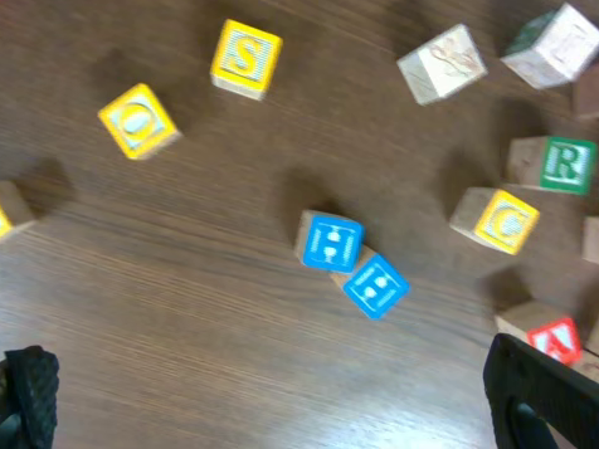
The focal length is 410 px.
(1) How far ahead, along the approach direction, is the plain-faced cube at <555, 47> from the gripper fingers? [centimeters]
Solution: Still 18.0 centimeters.
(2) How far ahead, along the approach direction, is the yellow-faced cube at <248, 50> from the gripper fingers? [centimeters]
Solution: Still 16.8 centimeters.
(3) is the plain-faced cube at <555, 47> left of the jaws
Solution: Nope.
